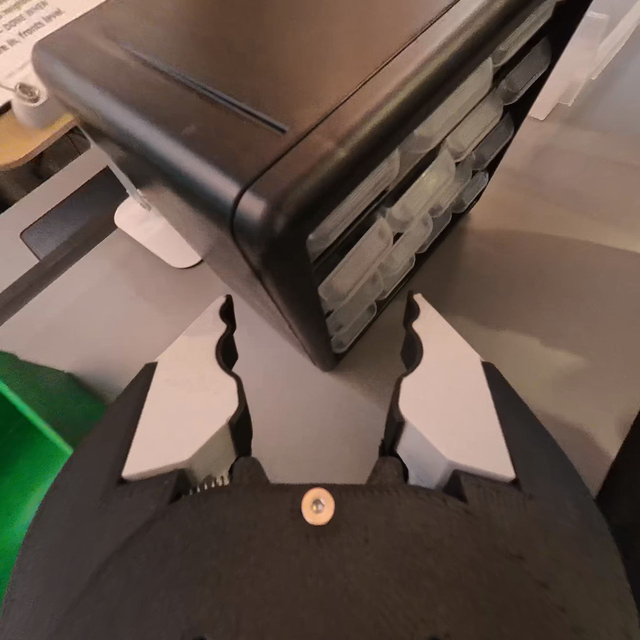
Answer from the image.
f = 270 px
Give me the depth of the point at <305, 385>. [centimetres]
26.5 centimetres

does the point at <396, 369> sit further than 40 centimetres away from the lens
no

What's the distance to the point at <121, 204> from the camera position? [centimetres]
37.7 centimetres

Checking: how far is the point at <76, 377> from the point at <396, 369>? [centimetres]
34.4 centimetres

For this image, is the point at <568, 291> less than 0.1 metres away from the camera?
no

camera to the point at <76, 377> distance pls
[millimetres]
295 millimetres

